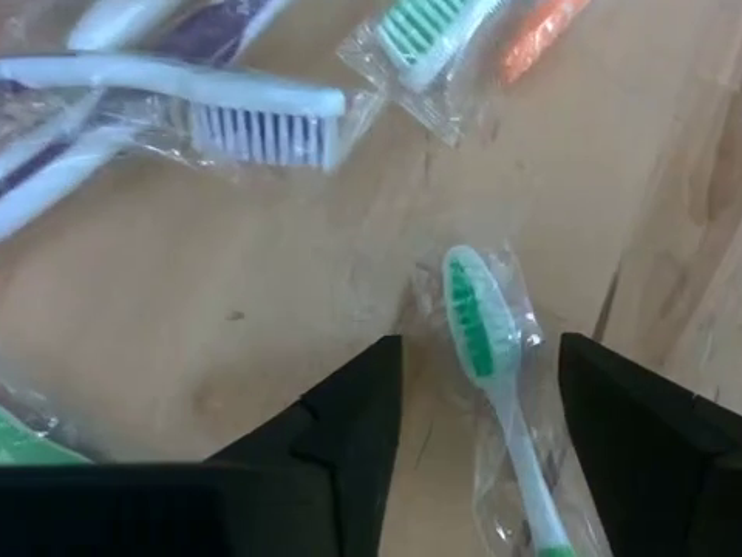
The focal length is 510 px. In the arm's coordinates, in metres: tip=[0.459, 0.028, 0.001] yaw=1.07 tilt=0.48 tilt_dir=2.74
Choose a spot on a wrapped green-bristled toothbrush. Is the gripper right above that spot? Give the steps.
Wrapped green-bristled toothbrush: pixel (476, 319)
Spot straight below the gripper: (490, 361)
Error right in the image ≈ -0.003 m
Error up in the image ≈ 0.009 m
Image right, in the arm's axes = (cos(yaw), sin(yaw)) = (cos(1.07), sin(1.07)) = (0.480, 0.877)
Image up, in the arm's axes = (-sin(yaw), cos(yaw)) = (-0.877, 0.480)
Move = error right × image right + error up × image up = -0.003 × (0.480, 0.877) + 0.009 × (-0.877, 0.480) = (-0.009, 0.002) m
Target = tip + move = (0.459, 0.028) + (-0.009, 0.002) = (0.450, 0.030) m
Length of the move = √((-0.009)² + 0.002²) = 0.009 m
Lined up (within 0.02 m)? 0.009 < 0.02, so yes
